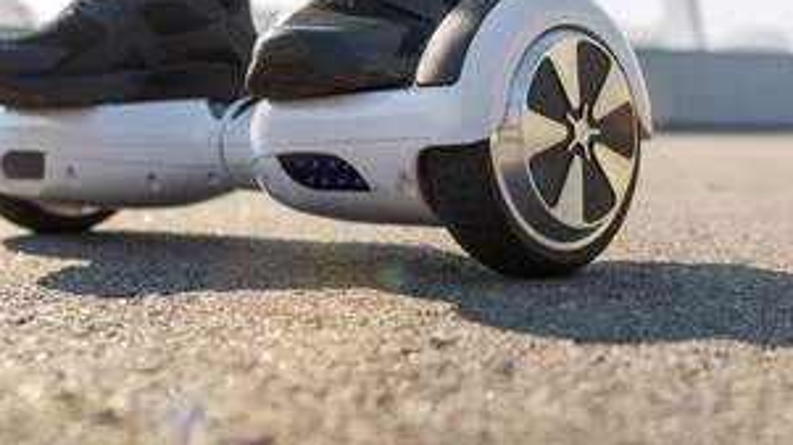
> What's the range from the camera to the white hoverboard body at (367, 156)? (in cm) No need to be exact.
about 114 cm
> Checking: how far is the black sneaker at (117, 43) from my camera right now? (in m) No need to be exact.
about 1.32 m
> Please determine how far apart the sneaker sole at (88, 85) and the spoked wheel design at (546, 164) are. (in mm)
about 427 mm
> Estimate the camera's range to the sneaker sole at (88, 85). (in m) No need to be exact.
about 1.32 m
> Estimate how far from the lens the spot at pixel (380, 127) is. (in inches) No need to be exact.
about 45 in
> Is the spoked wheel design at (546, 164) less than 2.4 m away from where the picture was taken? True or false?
true
